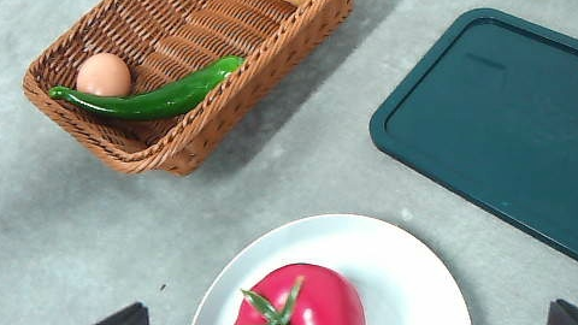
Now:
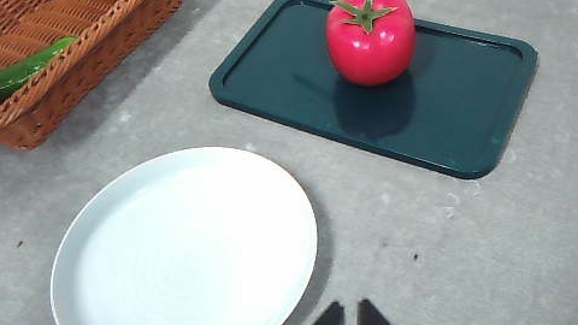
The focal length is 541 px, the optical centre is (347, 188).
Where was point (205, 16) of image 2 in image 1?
[375, 30]
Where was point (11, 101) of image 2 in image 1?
[166, 141]
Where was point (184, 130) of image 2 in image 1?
[337, 178]
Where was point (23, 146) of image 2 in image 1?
[177, 172]
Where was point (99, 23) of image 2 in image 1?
[261, 50]
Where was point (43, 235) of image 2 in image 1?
[185, 282]
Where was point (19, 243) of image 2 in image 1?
[162, 286]
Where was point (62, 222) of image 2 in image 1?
[203, 269]
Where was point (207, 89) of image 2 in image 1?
[367, 129]
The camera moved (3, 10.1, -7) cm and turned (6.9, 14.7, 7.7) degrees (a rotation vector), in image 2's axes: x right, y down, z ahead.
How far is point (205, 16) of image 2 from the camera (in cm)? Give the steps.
Same point in image 1: (375, 30)
Lens distortion: small
Without the rotation = (375, 30) rotated by (-6.9, -14.7, -7.7) degrees = (219, 103)
Parallax in y = 103 − 16 = 87 px
Pixels from centre = 103 − 188 = -85 px
Depth = (focal length × move down − pixels from centre × move ahead) / parallax = (541 × 10.1 − (-85) × (-7)) / 87 = (5464.1 − 595) / 87 = 4869.1 / 87 = 56.0 cm
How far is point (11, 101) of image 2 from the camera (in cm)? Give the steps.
Same point in image 1: (166, 141)
Lens distortion: small
Without the rotation = (166, 141) rotated by (-6.9, -14.7, -7.7) degrees = (-7, 243)
Parallax in y = 243 − 101 = 142 px
Pixels from centre = 243 − 188 = 55 px
Depth = (focal length × move down − pixels from centre × move ahead) / parallax = (541 × 10.1 − 55 × (-7)) / 142 = (5464.1 − (-385)) / 142 = 5849.1 / 142 = 41.2 cm
